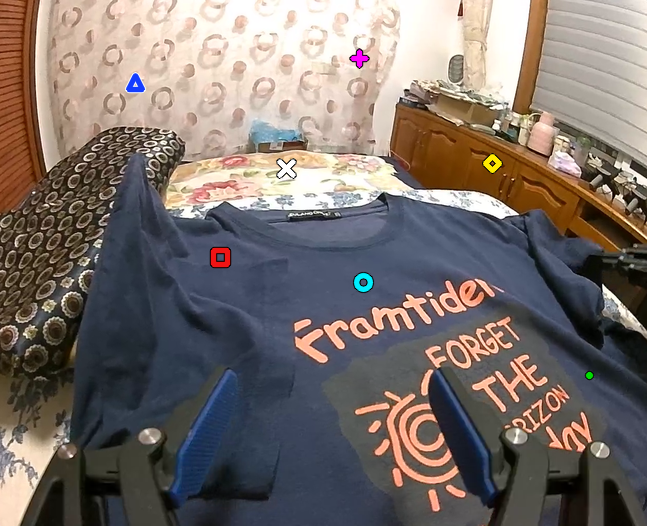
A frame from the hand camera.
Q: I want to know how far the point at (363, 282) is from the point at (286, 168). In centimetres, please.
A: 114 cm.
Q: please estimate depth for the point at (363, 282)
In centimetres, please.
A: 27 cm.
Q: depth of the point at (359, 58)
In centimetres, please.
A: 185 cm.
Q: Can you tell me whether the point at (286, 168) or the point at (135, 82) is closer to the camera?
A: The point at (286, 168).
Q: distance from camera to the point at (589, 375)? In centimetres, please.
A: 19 cm.
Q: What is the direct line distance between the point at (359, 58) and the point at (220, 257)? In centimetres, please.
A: 215 cm.
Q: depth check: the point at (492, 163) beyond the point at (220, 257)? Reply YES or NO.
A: YES.
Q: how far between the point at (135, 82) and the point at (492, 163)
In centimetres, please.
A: 216 cm.
